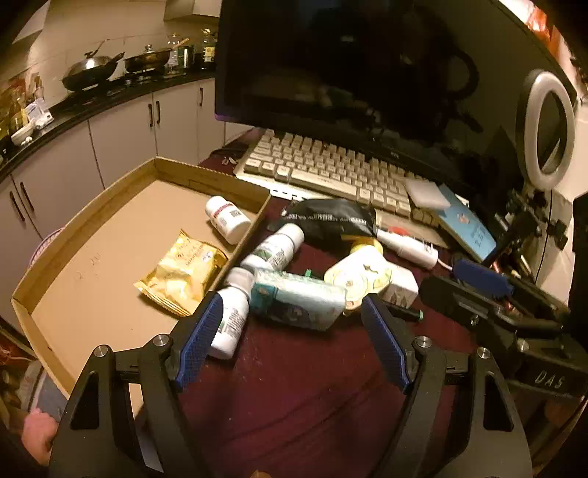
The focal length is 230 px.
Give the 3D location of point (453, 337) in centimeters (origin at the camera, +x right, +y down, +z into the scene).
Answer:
(20.4, 12.1, 21.2)

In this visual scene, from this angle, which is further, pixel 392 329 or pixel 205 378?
pixel 205 378

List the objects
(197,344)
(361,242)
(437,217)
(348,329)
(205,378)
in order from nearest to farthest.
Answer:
(197,344) → (205,378) → (348,329) → (361,242) → (437,217)

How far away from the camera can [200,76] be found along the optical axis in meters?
1.037

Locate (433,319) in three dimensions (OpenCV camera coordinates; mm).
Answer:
(175, 98, 229)

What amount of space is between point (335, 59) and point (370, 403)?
1.497 ft

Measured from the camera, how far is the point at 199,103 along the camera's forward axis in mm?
1166

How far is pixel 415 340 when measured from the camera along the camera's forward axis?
72 millimetres

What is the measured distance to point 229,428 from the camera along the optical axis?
125 mm

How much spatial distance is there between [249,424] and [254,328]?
0.088 meters

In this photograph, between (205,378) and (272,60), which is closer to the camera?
(205,378)

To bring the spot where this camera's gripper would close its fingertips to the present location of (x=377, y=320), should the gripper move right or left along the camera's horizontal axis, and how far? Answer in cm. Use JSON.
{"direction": "right", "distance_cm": 3.9}

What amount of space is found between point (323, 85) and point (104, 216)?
39.3 centimetres

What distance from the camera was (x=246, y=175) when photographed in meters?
0.346

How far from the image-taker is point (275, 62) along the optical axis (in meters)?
0.298

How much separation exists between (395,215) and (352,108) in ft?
0.658

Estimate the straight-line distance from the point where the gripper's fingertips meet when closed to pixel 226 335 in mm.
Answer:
64

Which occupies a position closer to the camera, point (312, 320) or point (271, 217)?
point (312, 320)

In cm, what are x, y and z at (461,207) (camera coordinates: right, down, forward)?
(33.9, -6.7, 35.7)

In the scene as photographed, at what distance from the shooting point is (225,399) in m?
0.143

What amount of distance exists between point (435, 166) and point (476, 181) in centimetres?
11.4

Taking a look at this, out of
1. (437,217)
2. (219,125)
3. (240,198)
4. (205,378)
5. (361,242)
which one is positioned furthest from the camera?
(219,125)

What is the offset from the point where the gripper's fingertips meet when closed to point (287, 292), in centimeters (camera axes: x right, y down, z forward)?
(-0.3, 0.4, 3.8)

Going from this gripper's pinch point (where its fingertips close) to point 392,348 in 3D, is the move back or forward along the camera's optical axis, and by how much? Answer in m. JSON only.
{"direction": "back", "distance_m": 0.057}

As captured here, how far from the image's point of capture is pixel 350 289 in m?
0.198

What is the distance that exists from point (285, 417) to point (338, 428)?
0.046m

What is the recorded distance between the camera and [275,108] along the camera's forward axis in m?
0.366
